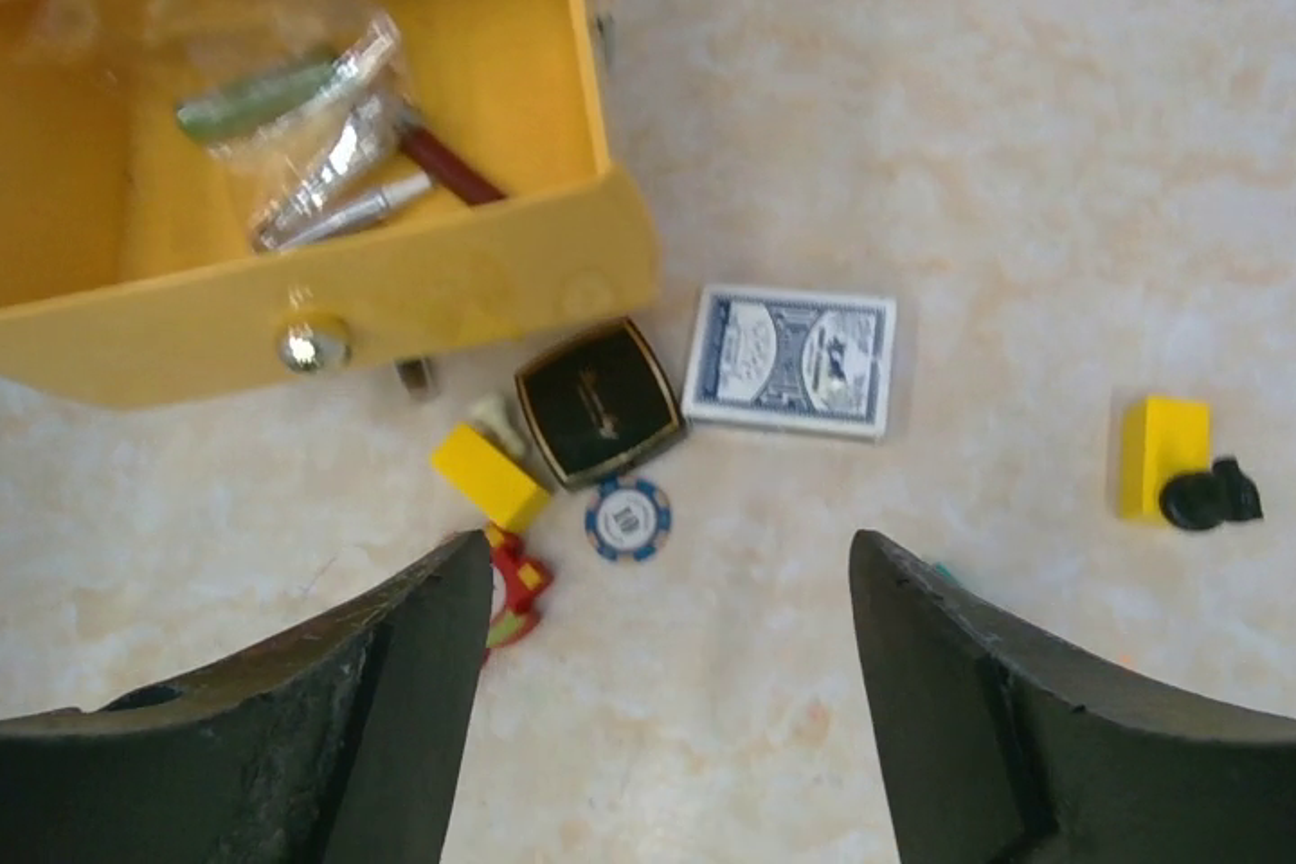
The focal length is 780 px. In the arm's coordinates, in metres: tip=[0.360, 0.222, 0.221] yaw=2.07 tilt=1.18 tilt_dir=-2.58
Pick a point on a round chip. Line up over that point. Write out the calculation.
Round chip: at (630, 508)
Spot straight below the gripper: (749, 625)
Offset right in the image ~ -0.053 m
Offset up in the image ~ 0.053 m
Image right, in the arm's axes = (cos(yaw), sin(yaw)) = (cos(2.07), sin(2.07)) = (-0.479, 0.878)
Image up, in the arm's axes = (-sin(yaw), cos(yaw)) = (-0.878, -0.479)
Move = offset right * image right + offset up * image up = -0.053 * (-0.479, 0.878) + 0.053 * (-0.878, -0.479) = (-0.021, -0.072) m
Goal = tip + move = (0.360, 0.222) + (-0.021, -0.072) = (0.339, 0.150) m
Distance to move = sqrt((-0.021)**2 + (-0.072)**2) = 0.075 m
Lined up to begin with (within 0.02 m)? 0.075 >= 0.02, so no
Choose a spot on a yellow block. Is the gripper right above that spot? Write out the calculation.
Yellow block: at (470, 459)
Spot straight below the gripper: (749, 625)
Offset right in the image ~ -0.122 m
Offset up in the image ~ 0.072 m
Image right, in the arm's axes = (cos(yaw), sin(yaw)) = (cos(2.07), sin(2.07)) = (-0.479, 0.878)
Image up, in the arm's axes = (-sin(yaw), cos(yaw)) = (-0.878, -0.479)
Move = offset right * image right + offset up * image up = -0.122 * (-0.479, 0.878) + 0.072 * (-0.878, -0.479) = (-0.005, -0.142) m
Goal = tip + move = (0.360, 0.222) + (-0.005, -0.142) = (0.355, 0.080) m
Distance to move = sqrt((-0.005)**2 + (-0.142)**2) = 0.142 m
Lined up (within 0.02 m)? 0.142 >= 0.02, so no
